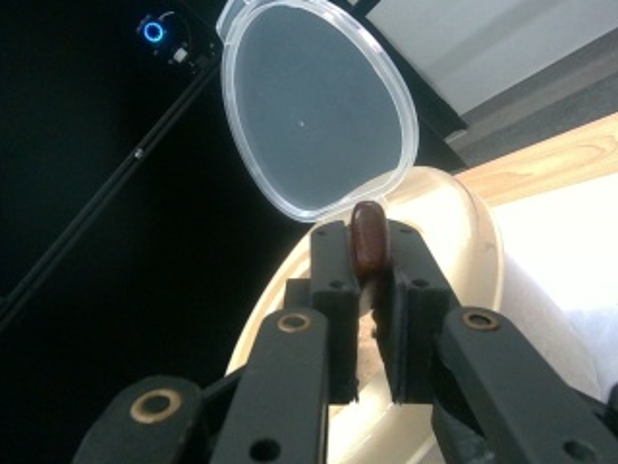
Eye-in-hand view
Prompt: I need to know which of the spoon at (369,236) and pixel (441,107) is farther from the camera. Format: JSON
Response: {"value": "pixel (441,107)"}

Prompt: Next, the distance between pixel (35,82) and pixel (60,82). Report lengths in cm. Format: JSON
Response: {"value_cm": 6}

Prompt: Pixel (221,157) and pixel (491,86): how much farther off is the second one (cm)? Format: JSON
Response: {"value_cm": 54}

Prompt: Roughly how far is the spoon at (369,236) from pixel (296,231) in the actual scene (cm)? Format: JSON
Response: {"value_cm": 140}

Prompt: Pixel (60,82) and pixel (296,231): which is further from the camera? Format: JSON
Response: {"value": "pixel (296,231)"}

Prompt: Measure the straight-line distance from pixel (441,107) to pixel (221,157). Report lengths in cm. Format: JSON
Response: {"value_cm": 125}

